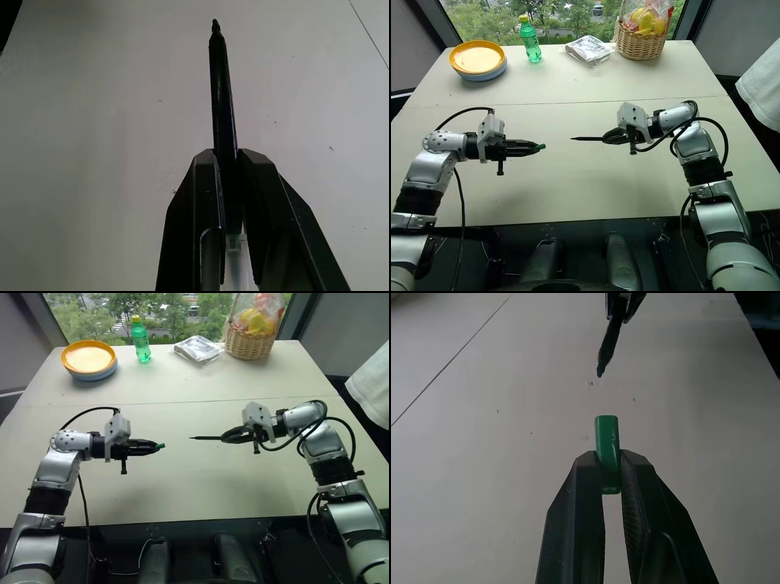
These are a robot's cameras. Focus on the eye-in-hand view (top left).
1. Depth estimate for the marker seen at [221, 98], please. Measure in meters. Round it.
Depth: 0.09m.
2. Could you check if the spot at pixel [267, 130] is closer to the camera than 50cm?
Yes
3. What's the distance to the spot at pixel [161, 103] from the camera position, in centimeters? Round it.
The camera is 20cm from the spot at pixel [161, 103].
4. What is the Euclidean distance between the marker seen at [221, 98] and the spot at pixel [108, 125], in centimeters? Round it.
Just about 12cm.
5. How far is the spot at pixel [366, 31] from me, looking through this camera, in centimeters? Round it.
Roughly 29cm from the viewpoint.
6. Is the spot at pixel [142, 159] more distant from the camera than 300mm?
No
